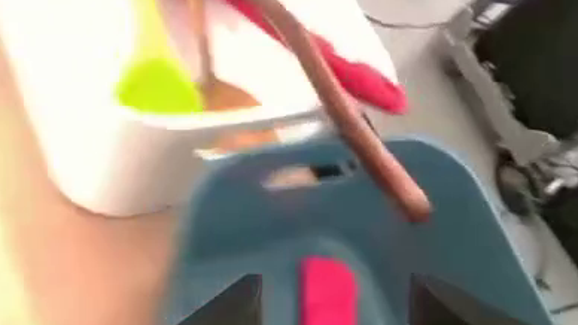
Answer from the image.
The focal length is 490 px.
> relative to the green spoon at x=158, y=90, is the teal plastic tub at x=253, y=228 left or right in the picture?
right
> From the gripper's fingertips, is the wooden spoon at x=224, y=96 at most 9.2 centimetres away in a straight line? Answer yes or no.
no
> If you start at the teal plastic tub at x=253, y=228 and move toward the wooden spoon at x=224, y=96 in the picture, do you go down or up?
up
> Vertically in the frame, which direction is the green spoon at x=158, y=90 from the teal plastic tub at x=253, y=228: down or up?
up
